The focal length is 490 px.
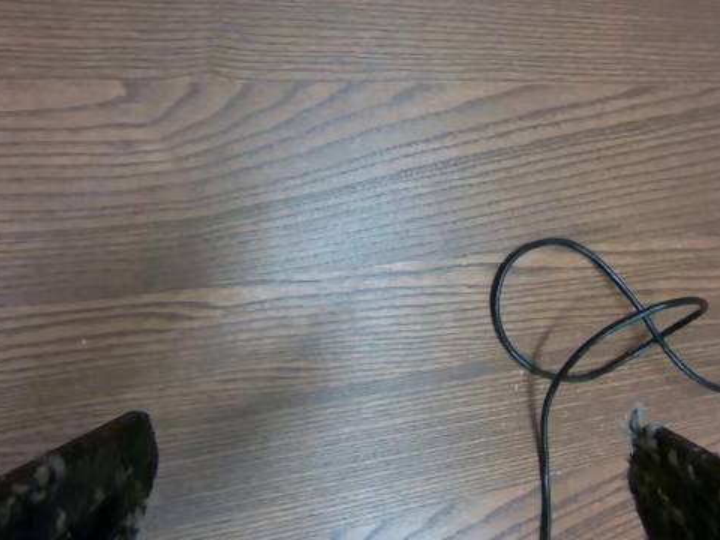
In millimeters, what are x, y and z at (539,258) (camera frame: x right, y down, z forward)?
(129, -8, 341)

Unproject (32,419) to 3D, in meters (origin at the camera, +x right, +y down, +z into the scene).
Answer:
(-0.177, 0.081, 0.277)

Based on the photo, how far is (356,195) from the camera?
0.315m

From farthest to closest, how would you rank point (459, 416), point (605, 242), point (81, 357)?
1. point (605, 242)
2. point (459, 416)
3. point (81, 357)

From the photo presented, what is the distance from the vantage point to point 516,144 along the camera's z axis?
1.112 feet

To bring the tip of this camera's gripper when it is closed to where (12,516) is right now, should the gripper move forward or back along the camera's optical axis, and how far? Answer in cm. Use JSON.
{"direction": "back", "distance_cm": 3.0}

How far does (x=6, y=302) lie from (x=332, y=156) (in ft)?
0.647

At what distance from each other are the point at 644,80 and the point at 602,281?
16.3 cm

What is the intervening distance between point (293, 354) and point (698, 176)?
0.346 m

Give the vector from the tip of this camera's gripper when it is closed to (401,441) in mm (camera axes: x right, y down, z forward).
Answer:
(20, 79, 222)

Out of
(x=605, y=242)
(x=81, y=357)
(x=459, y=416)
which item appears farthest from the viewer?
(x=605, y=242)

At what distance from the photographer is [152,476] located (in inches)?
3.93

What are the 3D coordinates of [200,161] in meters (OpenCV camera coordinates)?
(-0.094, -0.064, 0.297)

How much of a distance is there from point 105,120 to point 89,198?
4.6 cm

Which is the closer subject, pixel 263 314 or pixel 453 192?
pixel 263 314

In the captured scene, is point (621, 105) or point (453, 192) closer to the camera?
point (453, 192)

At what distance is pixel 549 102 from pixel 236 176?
0.227 m

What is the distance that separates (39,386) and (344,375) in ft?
0.549

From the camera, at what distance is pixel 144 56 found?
293 millimetres

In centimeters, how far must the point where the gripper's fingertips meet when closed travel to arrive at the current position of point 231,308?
22.0

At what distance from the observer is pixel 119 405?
28.6 cm

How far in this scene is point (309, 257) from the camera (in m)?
0.308

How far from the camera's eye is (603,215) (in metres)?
0.353

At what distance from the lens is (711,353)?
1.214 ft

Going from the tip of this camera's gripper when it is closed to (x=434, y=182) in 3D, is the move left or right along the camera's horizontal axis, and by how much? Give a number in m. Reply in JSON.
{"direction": "right", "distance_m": 0.043}

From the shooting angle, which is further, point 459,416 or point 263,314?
point 459,416

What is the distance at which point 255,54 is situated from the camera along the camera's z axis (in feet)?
1.001
